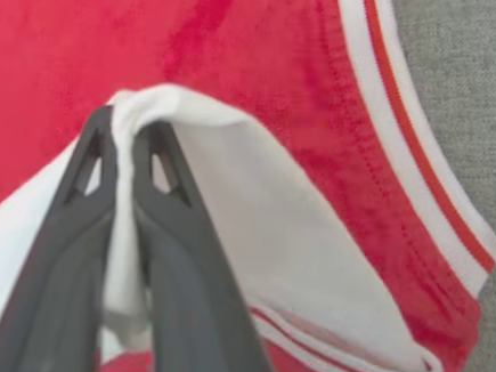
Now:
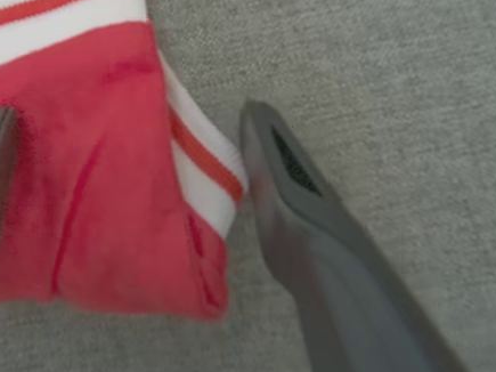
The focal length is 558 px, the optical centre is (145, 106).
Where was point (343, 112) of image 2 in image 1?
out of view
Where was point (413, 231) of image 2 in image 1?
out of view
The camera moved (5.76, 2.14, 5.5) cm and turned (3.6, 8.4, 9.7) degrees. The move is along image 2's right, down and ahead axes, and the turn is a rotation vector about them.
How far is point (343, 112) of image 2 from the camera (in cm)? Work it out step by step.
Match in image 1: out of view, so can't triangulate
Depth by eye ≈ 10.7 cm
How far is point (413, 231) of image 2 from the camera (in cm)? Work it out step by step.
Match in image 1: out of view, so can't triangulate
Depth by eye ≈ 10.1 cm
